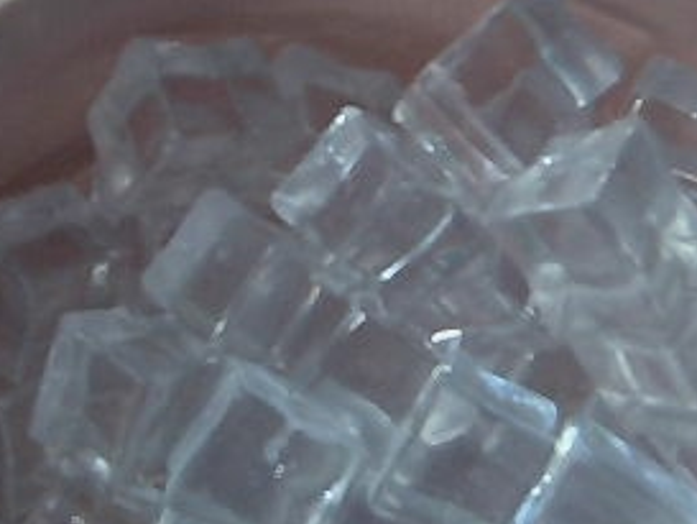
I want to know how far the ice at (x=519, y=80) is from the camera.

It's roughly 17 centimetres from the lens.

Would a 4 centimetres slot accommodate the ice at (x=519, y=80) widthwise? Return a boolean.

true

Measure longest side of the ice at (x=519, y=80).

Best guess, 3 centimetres.

